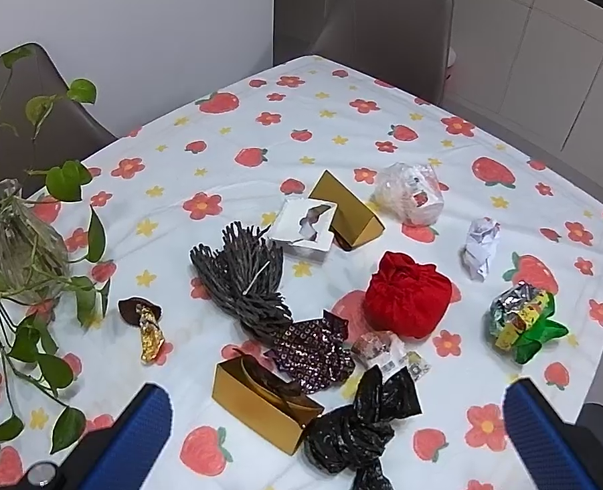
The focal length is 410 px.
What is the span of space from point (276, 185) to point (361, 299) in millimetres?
214

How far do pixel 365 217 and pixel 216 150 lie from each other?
0.283 m

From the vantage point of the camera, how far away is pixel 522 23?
1653mm

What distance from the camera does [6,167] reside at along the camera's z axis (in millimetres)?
789

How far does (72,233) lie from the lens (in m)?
0.510

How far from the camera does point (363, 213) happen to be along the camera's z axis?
478 millimetres

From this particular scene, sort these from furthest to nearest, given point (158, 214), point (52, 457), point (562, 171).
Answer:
1. point (562, 171)
2. point (158, 214)
3. point (52, 457)

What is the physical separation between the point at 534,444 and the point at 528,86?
227.5cm

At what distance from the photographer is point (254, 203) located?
54.8cm

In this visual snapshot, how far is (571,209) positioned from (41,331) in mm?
778

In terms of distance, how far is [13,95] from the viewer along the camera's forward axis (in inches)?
29.62

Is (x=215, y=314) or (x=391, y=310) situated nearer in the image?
(x=391, y=310)

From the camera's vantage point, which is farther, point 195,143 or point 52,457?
point 195,143

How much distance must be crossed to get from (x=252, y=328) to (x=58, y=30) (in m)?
0.955

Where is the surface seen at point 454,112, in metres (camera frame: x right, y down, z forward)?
(0.844, -0.755, 2.111)

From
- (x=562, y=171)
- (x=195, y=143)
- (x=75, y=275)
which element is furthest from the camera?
(x=562, y=171)

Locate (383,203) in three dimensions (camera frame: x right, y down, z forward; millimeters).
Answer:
(106, -54, 524)

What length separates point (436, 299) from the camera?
0.382 m

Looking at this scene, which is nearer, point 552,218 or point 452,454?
point 452,454

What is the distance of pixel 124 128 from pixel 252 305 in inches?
39.81

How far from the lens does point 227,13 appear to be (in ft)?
3.956

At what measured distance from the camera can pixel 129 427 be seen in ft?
0.298

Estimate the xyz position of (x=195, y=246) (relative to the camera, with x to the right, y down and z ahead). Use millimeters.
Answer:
(-120, 1, 454)
